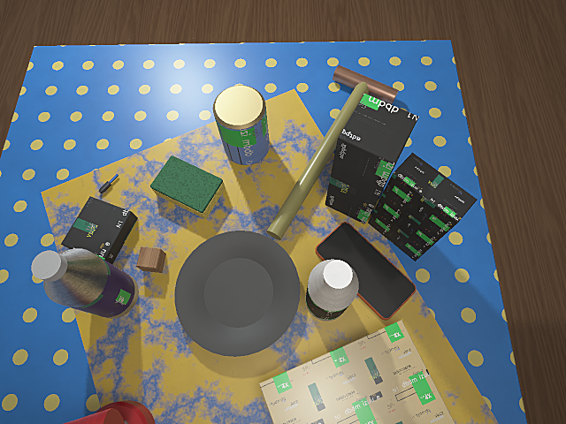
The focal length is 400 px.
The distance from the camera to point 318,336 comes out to 21.4 inches.
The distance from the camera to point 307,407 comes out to 18.0 inches.
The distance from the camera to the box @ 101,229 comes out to 22.8 inches.
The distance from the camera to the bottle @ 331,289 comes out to 16.5 inches.
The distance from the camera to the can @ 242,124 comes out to 21.4 inches.
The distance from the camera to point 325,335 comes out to 21.4 inches.
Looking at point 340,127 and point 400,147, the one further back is point 340,127.
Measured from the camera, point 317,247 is 22.9 inches away.
